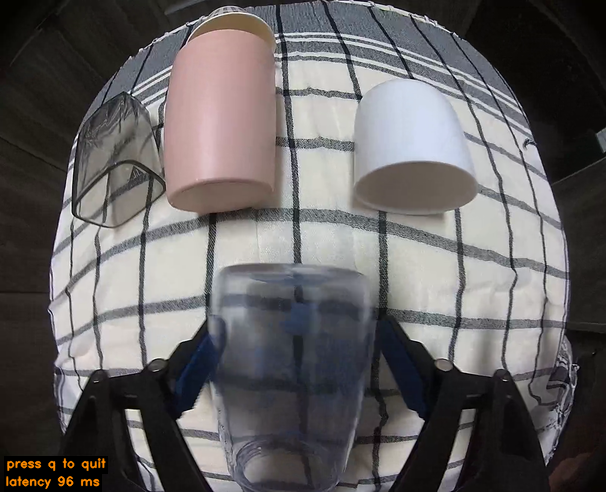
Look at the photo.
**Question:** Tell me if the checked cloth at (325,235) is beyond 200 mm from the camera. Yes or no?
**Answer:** no

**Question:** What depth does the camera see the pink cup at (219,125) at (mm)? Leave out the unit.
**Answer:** 92

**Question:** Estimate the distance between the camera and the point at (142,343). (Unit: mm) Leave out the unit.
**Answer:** 137

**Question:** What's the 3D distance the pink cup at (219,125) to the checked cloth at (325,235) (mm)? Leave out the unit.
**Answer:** 86

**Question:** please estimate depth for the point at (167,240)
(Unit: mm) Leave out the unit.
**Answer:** 145

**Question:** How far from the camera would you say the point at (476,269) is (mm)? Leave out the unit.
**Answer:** 131

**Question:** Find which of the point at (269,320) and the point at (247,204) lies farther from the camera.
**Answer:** point at (247,204)

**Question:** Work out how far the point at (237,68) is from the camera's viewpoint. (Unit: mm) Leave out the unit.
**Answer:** 91

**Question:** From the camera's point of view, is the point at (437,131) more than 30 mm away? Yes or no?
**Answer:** yes

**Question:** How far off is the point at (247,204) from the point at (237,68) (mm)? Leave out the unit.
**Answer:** 81

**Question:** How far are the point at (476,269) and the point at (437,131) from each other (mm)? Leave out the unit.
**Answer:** 106

